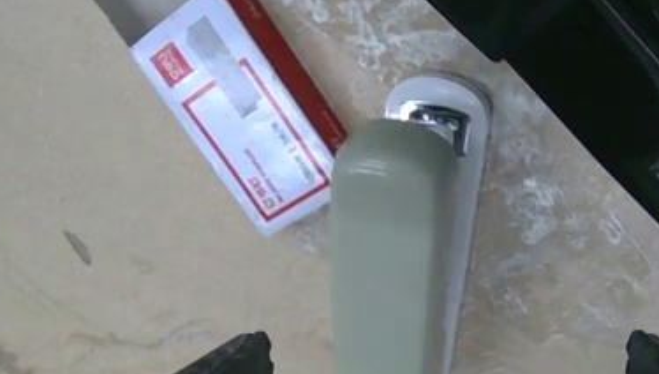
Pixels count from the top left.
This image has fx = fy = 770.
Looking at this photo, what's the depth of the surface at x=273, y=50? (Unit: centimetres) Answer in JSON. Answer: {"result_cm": 22.5}
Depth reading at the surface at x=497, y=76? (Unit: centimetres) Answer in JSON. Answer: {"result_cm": 21.1}
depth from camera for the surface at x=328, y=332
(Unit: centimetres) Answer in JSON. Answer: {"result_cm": 26.7}
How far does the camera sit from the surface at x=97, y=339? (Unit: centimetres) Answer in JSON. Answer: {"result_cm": 31.0}
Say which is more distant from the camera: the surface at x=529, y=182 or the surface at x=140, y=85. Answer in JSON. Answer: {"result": "surface at x=140, y=85"}
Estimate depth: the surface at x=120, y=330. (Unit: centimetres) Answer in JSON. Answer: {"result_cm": 30.3}
